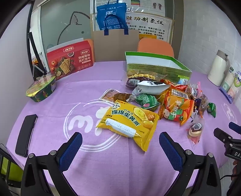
Need depth of the orange apple-chip bag at [176, 108] from the camera.
7.5 in.
Need depth of the spot at pixel [166, 170] from the camera.
4.9 in.
Need depth of the spot at pixel [83, 52] from the camera.
14.9 in.
Need depth of the open green box at [158, 68] from the camera.
11.4 in.
Need depth of the red cracker box at [71, 60] from the camera.
14.2 in.
